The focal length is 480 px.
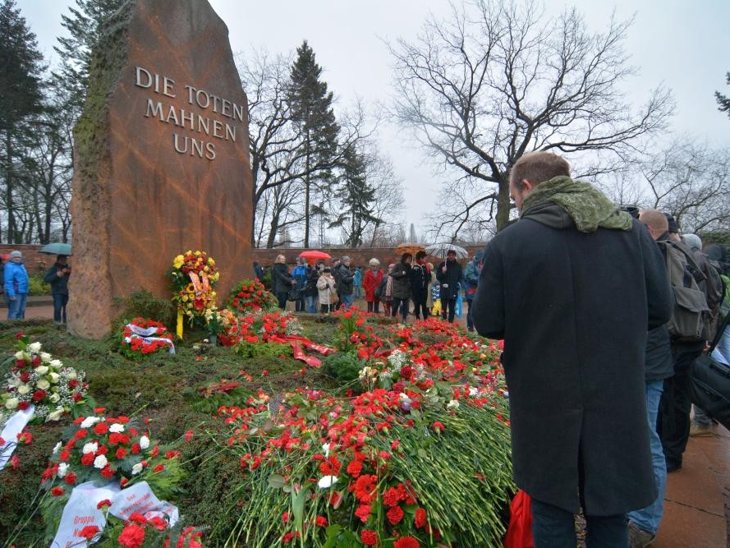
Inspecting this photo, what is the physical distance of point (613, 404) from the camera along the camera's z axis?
1587mm

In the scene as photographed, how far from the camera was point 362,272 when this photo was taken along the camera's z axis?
2071cm

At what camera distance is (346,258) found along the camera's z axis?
12857mm

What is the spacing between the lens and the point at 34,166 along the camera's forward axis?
23.9 m

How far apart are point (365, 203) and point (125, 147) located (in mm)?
28242

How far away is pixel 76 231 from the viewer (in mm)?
5082

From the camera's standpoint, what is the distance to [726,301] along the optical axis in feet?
16.6

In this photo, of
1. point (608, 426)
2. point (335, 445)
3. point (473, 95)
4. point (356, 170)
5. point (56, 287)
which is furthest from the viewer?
point (356, 170)

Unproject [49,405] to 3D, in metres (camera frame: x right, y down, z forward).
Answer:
(-2.17, 0.91, 3.40)

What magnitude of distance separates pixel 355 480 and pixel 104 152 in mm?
4417

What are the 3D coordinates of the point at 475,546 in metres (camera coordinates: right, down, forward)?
(0.50, 1.24, 2.17)

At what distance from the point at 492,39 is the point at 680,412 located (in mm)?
21196

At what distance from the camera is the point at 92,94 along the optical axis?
17.3 feet

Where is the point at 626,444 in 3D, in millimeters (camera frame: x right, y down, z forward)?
(888, 579, 1595)

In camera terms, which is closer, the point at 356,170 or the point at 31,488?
the point at 31,488

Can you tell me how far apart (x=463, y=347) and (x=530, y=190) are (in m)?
3.77

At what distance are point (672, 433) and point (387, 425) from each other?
8.35 feet

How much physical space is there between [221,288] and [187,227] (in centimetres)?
96

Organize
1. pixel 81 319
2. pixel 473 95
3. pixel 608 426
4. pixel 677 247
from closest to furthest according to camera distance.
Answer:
1. pixel 608 426
2. pixel 677 247
3. pixel 81 319
4. pixel 473 95

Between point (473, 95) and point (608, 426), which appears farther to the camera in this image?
point (473, 95)

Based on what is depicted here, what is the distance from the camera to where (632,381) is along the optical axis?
1.62m

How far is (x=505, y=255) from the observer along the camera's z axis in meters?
1.65

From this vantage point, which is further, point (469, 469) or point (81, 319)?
point (81, 319)
